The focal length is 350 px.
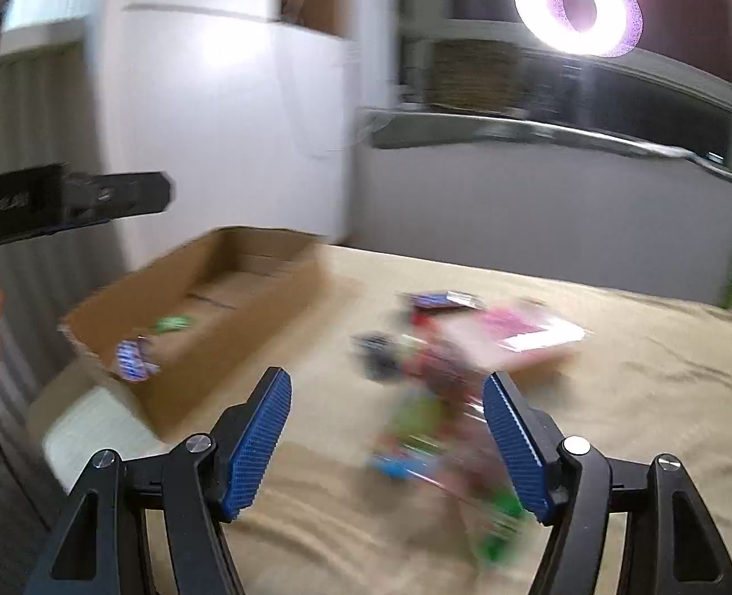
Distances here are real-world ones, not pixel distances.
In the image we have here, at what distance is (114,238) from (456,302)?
1.305ft

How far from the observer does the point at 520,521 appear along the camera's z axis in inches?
5.86

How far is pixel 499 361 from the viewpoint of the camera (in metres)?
0.231

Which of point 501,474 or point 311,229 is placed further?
point 311,229

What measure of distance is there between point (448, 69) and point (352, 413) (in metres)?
1.411

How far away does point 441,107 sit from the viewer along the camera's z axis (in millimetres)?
1213

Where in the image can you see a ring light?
(577, 5)

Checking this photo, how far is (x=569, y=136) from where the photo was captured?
23.74 inches

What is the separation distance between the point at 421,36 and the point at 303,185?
105.3 cm

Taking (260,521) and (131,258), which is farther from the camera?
(131,258)

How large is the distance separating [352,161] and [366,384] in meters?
0.708

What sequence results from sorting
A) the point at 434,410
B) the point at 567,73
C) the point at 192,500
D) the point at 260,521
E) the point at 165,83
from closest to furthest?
the point at 192,500 → the point at 260,521 → the point at 434,410 → the point at 165,83 → the point at 567,73

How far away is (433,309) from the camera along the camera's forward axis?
32.3 cm

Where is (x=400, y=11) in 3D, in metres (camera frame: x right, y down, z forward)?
(0.131, -1.224, 1.117)

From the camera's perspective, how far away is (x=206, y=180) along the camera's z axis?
0.442 meters

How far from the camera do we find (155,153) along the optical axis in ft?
1.138

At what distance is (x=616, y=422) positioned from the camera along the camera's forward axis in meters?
0.199

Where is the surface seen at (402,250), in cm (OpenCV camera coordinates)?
(9.6, -12.2, 90.8)
